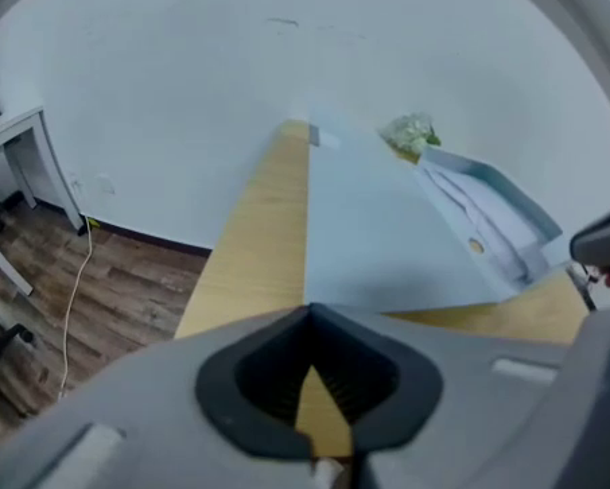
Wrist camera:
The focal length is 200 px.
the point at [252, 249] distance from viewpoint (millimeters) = 208
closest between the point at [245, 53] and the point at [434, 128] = point at [245, 53]
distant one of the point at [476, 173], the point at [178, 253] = point at [178, 253]
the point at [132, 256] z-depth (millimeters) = 928
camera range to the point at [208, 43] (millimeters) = 324
